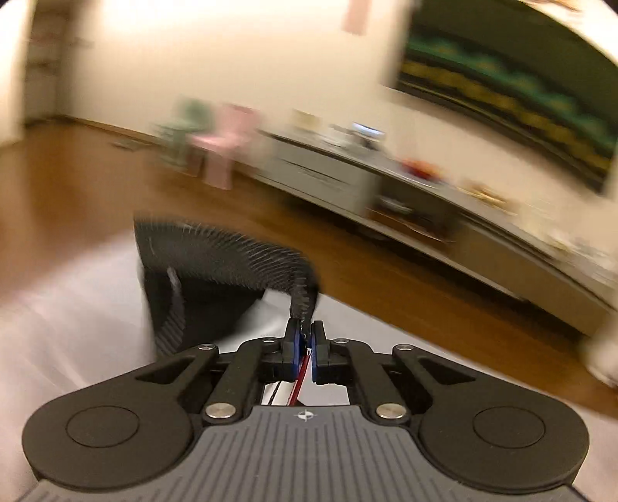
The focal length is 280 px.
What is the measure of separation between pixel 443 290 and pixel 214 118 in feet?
6.26

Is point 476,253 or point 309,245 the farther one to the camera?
point 309,245

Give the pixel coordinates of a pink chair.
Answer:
(228, 147)

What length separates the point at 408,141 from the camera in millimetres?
1397

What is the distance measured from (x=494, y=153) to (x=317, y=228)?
3.457 ft

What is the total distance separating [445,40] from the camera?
969mm

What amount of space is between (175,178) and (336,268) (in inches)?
50.61

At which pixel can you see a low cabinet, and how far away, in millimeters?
(328, 178), 1354 millimeters

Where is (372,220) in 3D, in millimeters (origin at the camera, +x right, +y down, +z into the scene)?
(332, -199, 1347)

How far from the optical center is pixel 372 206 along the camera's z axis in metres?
1.37

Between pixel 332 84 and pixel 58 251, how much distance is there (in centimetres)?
167.3

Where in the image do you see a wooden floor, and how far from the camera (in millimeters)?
[116, 174], 1744 millimeters

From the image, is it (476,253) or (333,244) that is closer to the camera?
(476,253)

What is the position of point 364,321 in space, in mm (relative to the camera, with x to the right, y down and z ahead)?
(87, 81, 394)

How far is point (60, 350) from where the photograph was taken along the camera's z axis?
0.25 meters

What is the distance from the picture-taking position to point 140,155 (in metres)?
2.09

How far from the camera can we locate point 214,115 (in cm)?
191.6

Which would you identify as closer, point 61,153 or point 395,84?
point 395,84

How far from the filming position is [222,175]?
5.813 feet

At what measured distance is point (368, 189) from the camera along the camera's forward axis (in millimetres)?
1283
